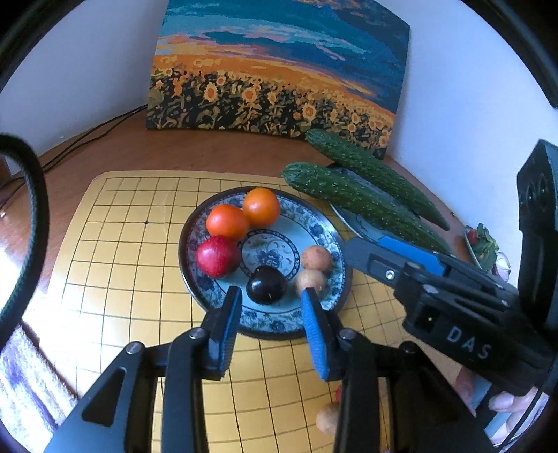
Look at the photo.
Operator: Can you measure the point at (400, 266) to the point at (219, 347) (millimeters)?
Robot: Approx. 94 mm.
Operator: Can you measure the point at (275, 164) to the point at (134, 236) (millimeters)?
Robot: Approx. 206 mm.
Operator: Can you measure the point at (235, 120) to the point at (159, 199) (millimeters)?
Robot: Approx. 201 mm.
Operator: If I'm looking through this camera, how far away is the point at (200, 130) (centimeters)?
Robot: Approx. 30.5 cm.
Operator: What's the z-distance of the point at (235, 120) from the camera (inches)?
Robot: Approx. 12.3 in.
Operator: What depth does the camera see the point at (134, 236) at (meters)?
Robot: Approx. 0.163 m.
